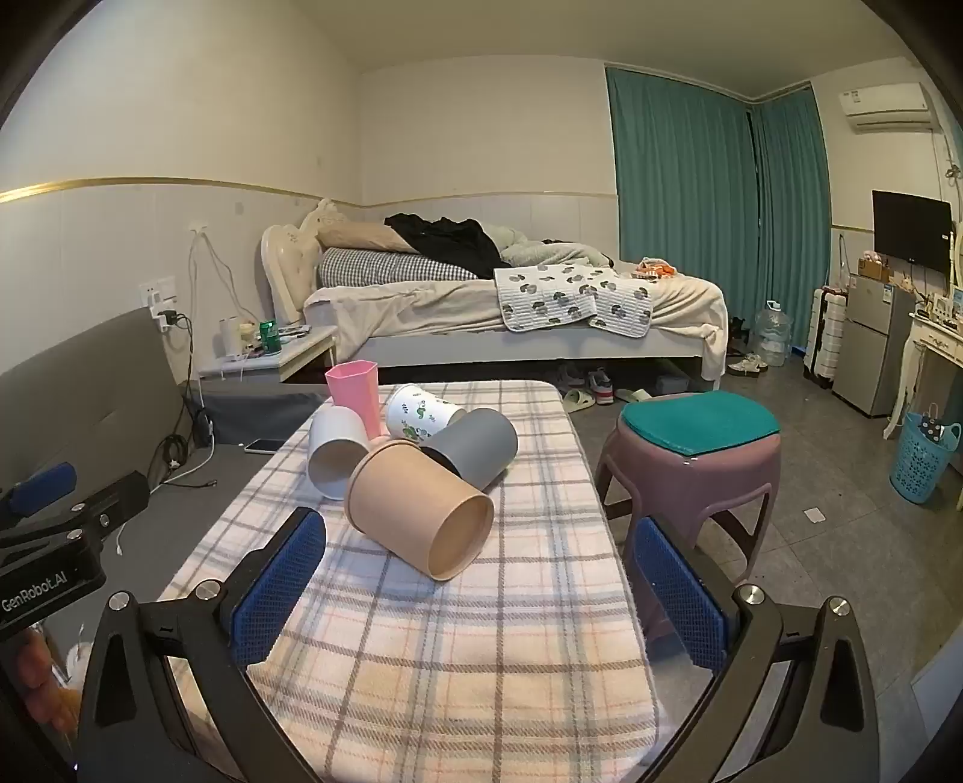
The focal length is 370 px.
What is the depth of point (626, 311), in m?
1.43
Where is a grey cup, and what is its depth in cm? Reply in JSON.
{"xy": [476, 449], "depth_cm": 33.1}
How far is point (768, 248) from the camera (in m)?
2.47
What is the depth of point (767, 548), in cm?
76.4
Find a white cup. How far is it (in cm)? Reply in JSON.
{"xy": [336, 449], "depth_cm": 35.0}
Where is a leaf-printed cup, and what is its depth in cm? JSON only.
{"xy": [422, 411], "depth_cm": 42.0}
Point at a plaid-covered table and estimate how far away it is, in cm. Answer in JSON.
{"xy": [458, 651], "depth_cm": 19.9}
